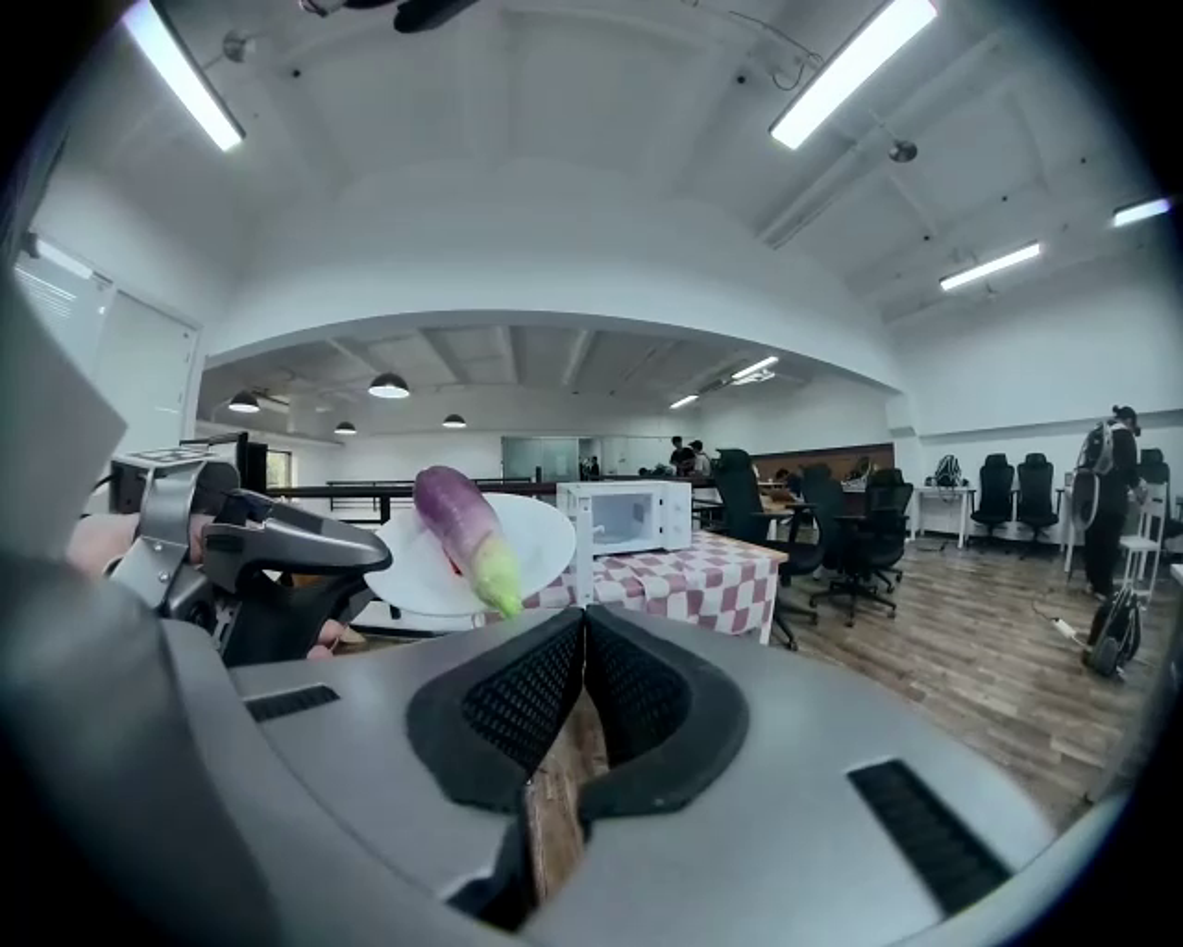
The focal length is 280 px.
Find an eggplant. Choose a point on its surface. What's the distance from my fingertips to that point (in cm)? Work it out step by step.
Where the fingertips would meet: at (570, 599), depth ~ 10.7 cm
Eggplant: at (450, 504), depth ~ 17.6 cm
Forward = object depth - fingertip depth = 17.6 - 10.7 = 6.9 cm
Right of the fingertips ~ -8.6 cm
Down from the fingertips ~ -2.9 cm
Straight-line distance = sqrt(forward**2 + right**2 + down**2) = sqrt(6.9**2 + (-8.6)**2 + (-2.9)**2) = 11.4 cm
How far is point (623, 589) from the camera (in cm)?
70.1
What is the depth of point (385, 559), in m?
0.163
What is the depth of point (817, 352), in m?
2.296
